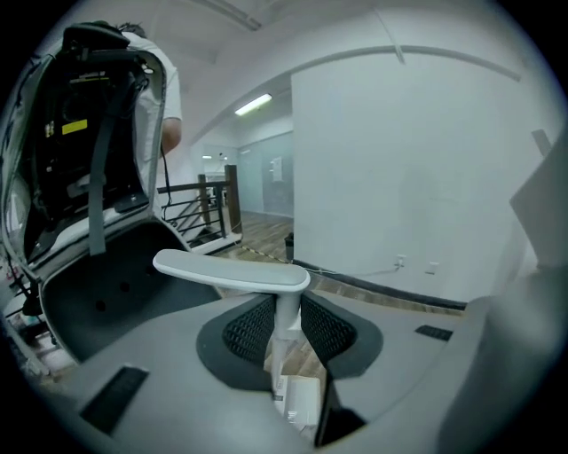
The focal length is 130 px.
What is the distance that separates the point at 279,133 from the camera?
3.162 meters

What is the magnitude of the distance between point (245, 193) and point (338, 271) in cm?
414.1

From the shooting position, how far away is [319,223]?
4.078 feet

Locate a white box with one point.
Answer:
(297,399)

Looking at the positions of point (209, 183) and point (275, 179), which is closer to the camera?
point (209, 183)

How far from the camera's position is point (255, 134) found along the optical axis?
3.601 m

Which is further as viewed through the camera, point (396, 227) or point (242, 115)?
point (242, 115)

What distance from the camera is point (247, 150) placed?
398.1 centimetres

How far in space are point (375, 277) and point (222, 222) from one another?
209.6cm

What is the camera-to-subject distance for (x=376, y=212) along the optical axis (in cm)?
91.5

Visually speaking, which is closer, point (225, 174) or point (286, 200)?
point (225, 174)

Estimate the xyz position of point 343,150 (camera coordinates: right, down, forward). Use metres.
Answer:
(0.470, -0.598, 0.933)

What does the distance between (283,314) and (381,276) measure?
1.292m

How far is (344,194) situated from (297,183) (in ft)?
1.511

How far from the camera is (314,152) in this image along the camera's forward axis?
3.537 ft

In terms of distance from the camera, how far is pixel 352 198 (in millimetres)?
1002

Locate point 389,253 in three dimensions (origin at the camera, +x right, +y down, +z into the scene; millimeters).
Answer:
(847, 226, 917)

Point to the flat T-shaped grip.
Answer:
[232, 271]

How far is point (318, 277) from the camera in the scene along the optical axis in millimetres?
1330
